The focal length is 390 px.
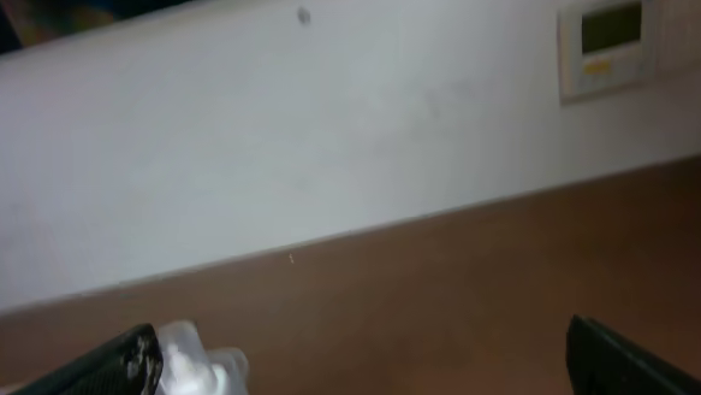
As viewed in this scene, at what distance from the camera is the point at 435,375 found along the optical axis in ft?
1.122

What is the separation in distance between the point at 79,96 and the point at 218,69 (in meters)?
0.211

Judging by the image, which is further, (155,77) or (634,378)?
(155,77)

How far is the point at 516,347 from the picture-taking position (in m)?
0.350

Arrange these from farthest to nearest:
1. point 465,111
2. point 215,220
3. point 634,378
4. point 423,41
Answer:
point 215,220, point 465,111, point 423,41, point 634,378

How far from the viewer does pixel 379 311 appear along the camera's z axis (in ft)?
1.453

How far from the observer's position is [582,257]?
0.445 metres

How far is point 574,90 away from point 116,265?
0.777 metres

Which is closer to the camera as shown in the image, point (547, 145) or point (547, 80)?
point (547, 80)

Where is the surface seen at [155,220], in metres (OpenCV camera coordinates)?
(-0.320, 0.039, 0.635)

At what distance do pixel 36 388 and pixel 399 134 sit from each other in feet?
1.821

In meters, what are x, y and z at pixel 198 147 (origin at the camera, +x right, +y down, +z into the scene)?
(-0.232, -0.076, 0.595)

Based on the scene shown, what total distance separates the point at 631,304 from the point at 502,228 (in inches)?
7.74

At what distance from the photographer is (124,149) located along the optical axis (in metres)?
0.594

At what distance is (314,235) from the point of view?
2.130ft

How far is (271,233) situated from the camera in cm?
64.7

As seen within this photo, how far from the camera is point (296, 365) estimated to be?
0.392 metres
